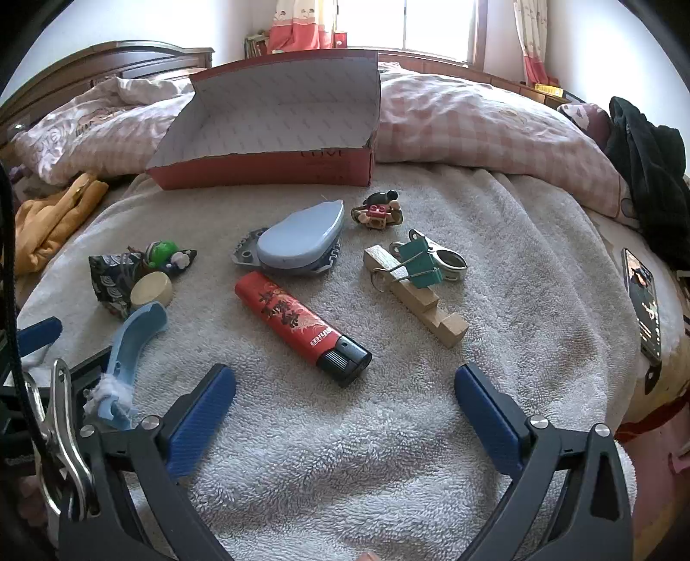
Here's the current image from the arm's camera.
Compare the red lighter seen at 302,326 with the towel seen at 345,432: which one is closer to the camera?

the towel

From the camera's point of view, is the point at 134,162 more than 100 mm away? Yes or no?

yes

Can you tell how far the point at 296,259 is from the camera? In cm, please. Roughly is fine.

14 cm

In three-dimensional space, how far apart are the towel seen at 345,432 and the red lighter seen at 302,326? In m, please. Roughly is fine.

0.05 m

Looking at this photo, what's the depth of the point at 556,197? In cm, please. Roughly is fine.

22 cm

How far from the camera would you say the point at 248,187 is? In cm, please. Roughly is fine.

25 cm

